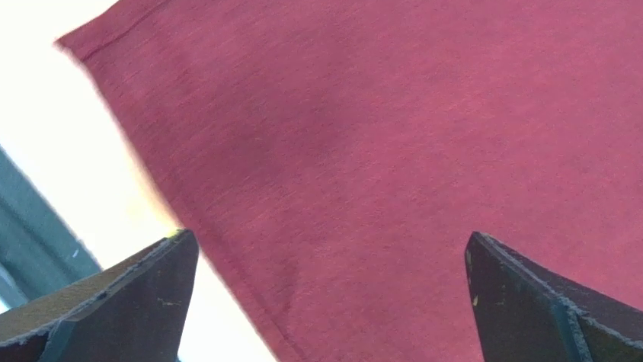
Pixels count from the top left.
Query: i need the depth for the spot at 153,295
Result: 11.6 centimeters.
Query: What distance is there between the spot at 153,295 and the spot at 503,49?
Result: 20.6 centimeters.
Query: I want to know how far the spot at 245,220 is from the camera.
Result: 22.5 centimeters.
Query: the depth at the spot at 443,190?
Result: 24.8 centimeters.
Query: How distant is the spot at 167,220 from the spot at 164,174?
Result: 2.0 centimeters.
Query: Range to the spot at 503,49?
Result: 24.5 centimeters.
